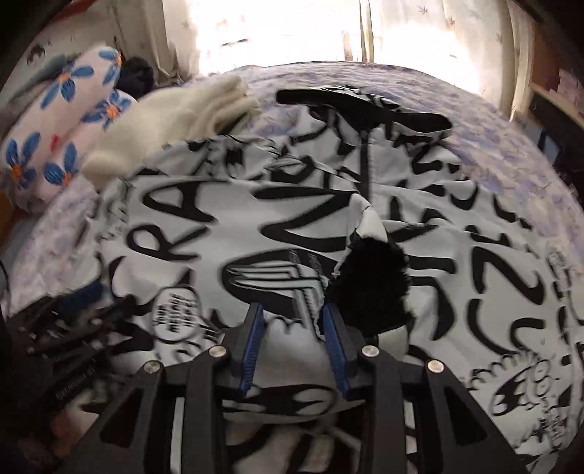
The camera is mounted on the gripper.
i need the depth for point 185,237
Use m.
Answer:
0.196
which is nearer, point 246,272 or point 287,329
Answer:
point 287,329
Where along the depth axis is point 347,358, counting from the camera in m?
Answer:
0.073
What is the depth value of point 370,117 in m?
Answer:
0.238
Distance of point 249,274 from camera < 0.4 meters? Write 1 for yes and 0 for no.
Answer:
1
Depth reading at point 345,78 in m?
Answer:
0.497
